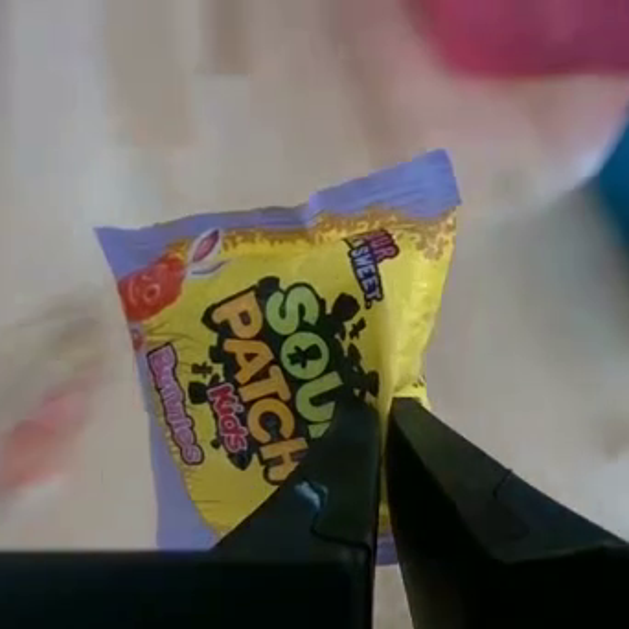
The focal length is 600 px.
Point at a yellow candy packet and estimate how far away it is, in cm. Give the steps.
Position in the image: (274, 350)
Endpoints: (143, 389), (434, 323)
Apparent span = √((434 − 143)² + (389 − 323)²) = 298 px
Physical span ≈ 6.1 cm
Depth = focal length × physical span ÷ apparent span = 600 × 6.1 ÷ 298 = 12.3 cm
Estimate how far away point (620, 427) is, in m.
0.277
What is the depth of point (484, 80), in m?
0.368
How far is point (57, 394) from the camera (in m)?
0.235
